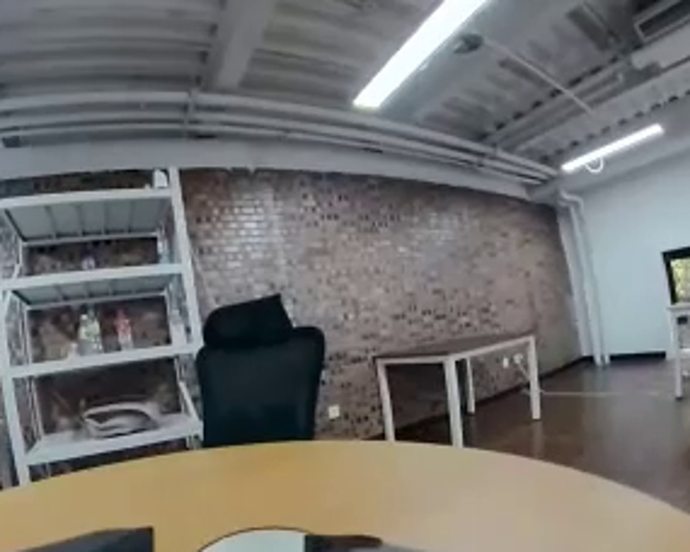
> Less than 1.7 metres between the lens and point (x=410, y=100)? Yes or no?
no
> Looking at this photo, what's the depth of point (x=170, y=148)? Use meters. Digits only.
2.62
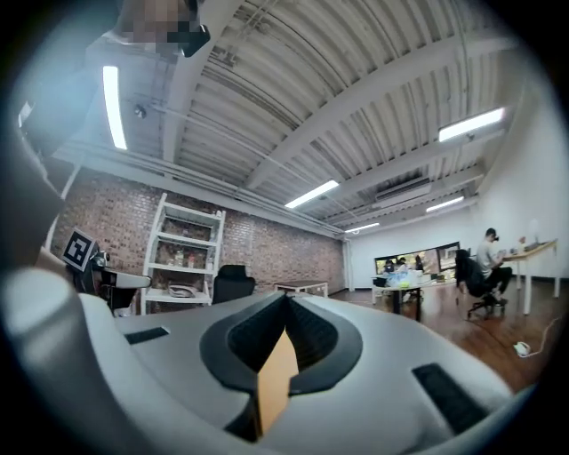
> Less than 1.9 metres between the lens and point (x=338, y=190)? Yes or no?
no
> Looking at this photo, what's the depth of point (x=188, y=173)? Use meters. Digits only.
2.07
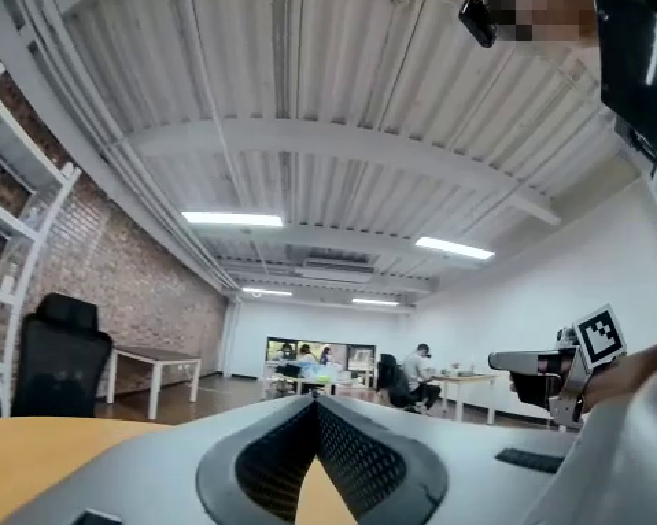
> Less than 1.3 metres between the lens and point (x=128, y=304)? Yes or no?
no
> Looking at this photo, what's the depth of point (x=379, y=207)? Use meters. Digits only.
2.83
